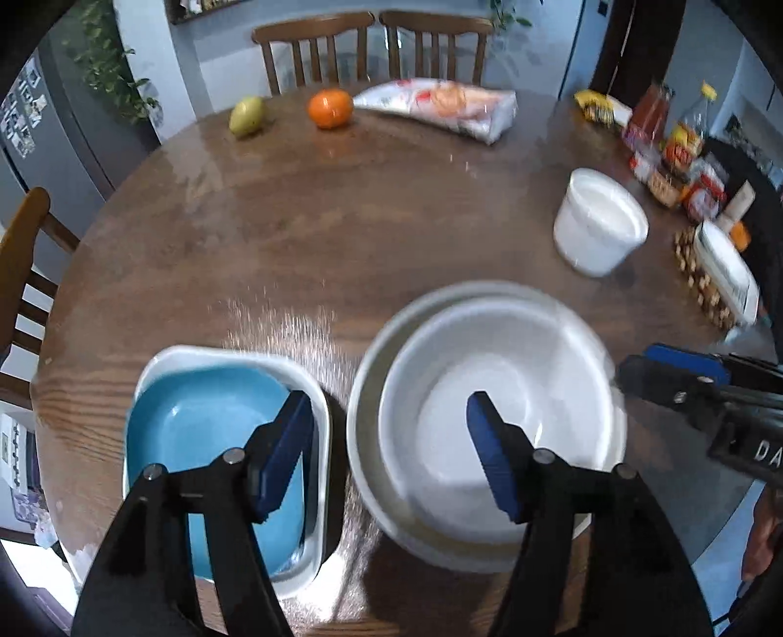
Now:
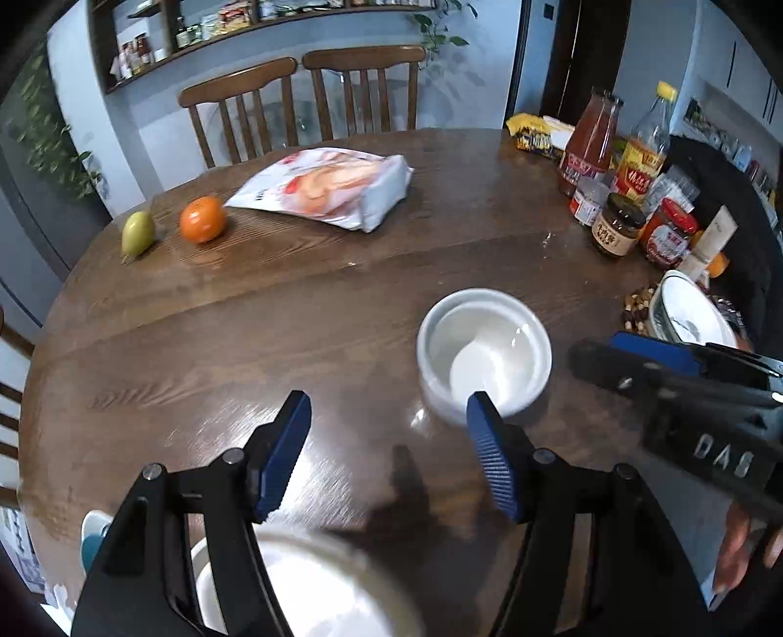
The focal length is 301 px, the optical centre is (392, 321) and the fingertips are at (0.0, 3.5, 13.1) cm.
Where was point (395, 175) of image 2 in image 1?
[510, 105]
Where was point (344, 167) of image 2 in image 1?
[469, 90]
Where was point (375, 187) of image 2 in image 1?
[500, 107]
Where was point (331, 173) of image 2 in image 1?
[460, 91]
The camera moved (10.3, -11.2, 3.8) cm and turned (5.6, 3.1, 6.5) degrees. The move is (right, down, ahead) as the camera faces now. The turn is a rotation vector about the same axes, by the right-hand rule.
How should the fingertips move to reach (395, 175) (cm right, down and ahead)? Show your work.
Match in image 1: (510, 105)
Lens distortion: too large to triangulate
Depth ≈ 29.1 cm
Right of the camera ≈ 0.2 cm
Down from the camera ≈ -15.4 cm
From the fingertips = (right, down, depth) − fingertips = (0.2, -15.4, 29.1) − (0.0, 3.5, 13.1) = (0.2, -18.9, 16.0) cm
Would the fingertips close on that exact spot? no
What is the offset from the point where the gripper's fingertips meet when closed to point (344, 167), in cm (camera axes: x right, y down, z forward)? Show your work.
Match in image 1: (469, 90)
Lens distortion: too large to triangulate
Depth ≈ 29.4 cm
Right of the camera ≈ -5.2 cm
Down from the camera ≈ -16.7 cm
From the fingertips = (right, down, depth) − fingertips = (-5.2, -16.7, 29.4) − (0.0, 3.5, 13.1) = (-5.2, -20.2, 16.3) cm
Would the fingertips close on that exact spot? no
